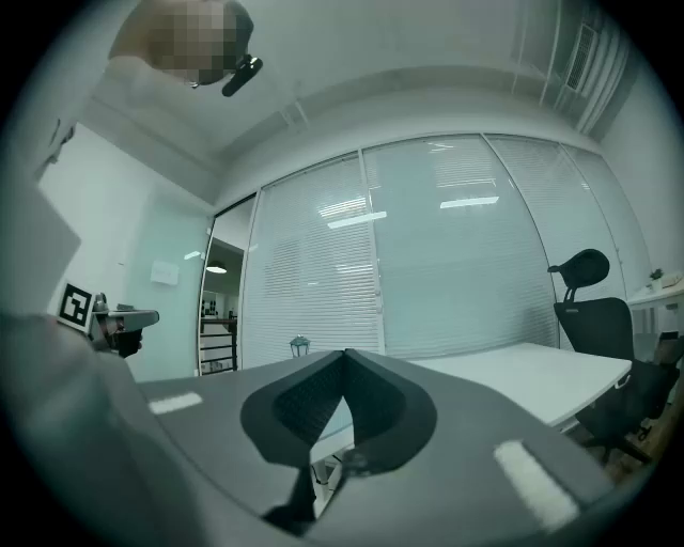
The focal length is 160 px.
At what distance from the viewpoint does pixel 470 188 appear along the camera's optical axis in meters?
0.800

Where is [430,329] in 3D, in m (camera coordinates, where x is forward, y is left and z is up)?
(0.736, -0.431, -0.299)

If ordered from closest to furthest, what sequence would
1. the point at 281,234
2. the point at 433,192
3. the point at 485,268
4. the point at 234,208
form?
the point at 485,268 → the point at 433,192 → the point at 281,234 → the point at 234,208

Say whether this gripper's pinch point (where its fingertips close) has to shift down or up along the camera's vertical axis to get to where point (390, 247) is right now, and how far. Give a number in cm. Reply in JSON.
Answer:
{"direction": "up", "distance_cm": 18.5}

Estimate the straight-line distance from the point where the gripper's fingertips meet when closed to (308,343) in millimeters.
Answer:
514

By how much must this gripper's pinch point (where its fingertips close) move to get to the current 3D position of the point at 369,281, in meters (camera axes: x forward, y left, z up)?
(0.790, -0.144, -0.009)

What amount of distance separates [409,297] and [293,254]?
814mm

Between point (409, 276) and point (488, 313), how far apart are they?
46.5 cm

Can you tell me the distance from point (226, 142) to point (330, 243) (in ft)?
7.375

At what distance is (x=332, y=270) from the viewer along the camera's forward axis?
3.242ft

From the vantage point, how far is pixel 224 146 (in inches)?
63.61

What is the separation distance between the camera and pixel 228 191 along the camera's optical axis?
1667mm

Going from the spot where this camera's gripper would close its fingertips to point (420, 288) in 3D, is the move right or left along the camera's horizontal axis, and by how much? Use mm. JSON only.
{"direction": "right", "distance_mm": 401}

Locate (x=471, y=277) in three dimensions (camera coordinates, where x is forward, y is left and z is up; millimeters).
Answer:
(715, -660, -35)

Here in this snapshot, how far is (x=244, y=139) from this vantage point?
160.9cm

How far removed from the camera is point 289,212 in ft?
4.096

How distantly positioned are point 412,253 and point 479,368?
2.225 ft

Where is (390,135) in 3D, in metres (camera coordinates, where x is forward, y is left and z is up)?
(1.062, -0.371, 1.101)

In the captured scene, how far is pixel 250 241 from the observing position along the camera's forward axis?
1313 mm

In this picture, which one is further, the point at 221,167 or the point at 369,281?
the point at 221,167

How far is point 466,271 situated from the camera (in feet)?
2.396

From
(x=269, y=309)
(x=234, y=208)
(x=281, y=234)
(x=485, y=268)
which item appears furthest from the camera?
(x=234, y=208)

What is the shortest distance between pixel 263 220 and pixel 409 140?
1404 mm

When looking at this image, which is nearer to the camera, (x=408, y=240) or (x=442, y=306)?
(x=442, y=306)

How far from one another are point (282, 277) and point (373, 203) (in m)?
0.798

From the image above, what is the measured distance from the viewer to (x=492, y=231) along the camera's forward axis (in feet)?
2.341

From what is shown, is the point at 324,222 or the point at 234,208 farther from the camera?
the point at 234,208
